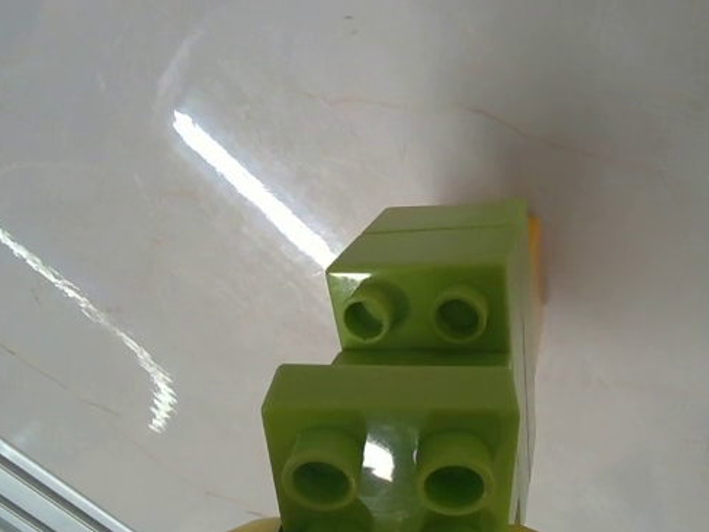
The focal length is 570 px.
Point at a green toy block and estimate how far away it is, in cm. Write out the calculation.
Location: (394, 454)
Endpoints: (284, 528), (508, 524)
Apparent span = √((508 - 284)² + (528 - 524)²) = 224 px
Actual span ≈ 3.1 cm
Distance = focal length · actual span / apparent span = 570 · 3.1 / 224 = 7.9 cm
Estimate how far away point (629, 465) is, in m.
0.201
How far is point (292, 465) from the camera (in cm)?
7.1
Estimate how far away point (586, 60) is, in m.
0.140
